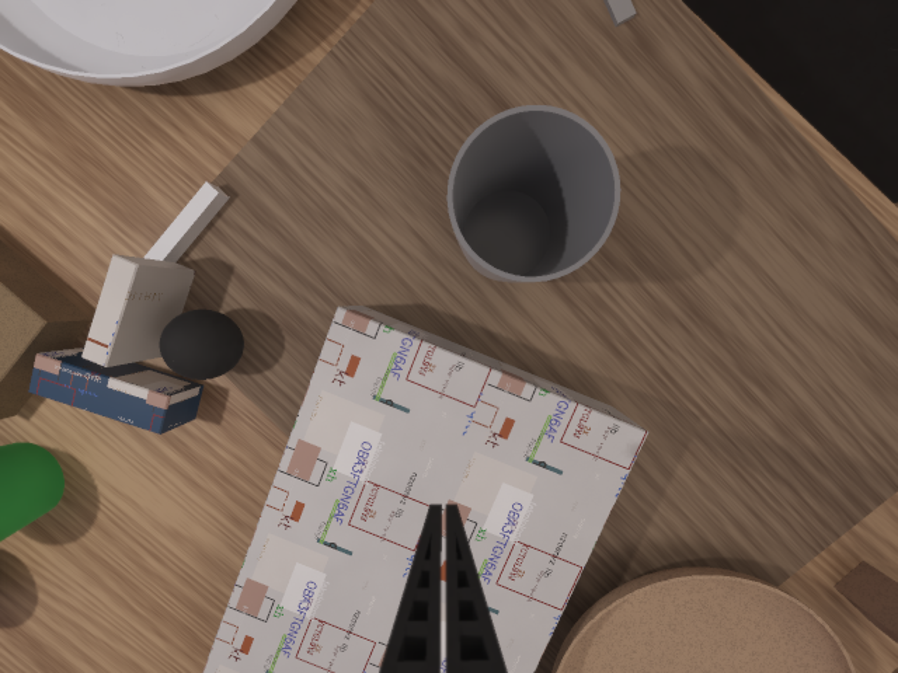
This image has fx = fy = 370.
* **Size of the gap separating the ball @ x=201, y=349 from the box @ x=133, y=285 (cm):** 1.2
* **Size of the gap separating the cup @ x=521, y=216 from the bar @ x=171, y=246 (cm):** 14.9
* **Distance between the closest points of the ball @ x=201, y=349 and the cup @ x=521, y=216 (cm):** 14.5
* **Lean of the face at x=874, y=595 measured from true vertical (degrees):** 0
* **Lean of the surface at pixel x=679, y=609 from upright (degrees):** 90
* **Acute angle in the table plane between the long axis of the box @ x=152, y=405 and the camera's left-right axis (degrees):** 18
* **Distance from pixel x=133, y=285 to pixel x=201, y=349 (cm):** 4.9
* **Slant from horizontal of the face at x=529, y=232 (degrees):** 0
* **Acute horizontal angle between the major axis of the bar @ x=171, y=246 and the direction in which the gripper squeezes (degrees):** 47
